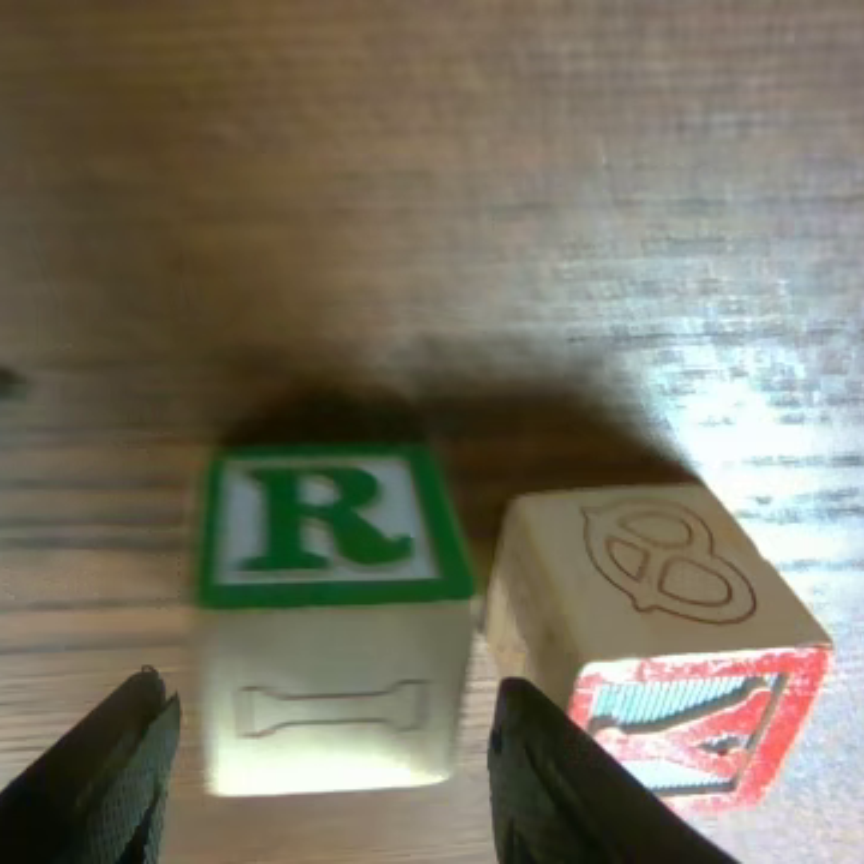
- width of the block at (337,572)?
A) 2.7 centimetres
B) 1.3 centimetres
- A
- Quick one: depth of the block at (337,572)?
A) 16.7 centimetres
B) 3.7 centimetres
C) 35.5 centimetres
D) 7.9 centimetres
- D
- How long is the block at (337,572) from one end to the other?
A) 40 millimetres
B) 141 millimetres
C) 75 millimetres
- A
